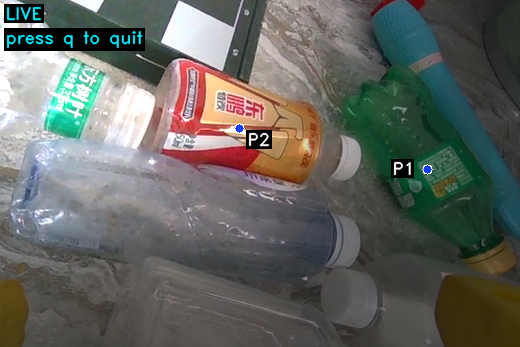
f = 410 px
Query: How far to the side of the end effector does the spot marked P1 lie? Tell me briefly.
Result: Something like 136mm right.
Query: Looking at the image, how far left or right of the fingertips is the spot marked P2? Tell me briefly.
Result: 6mm right, roughly.
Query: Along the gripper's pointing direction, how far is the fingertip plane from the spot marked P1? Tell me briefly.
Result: Approx. 177mm.
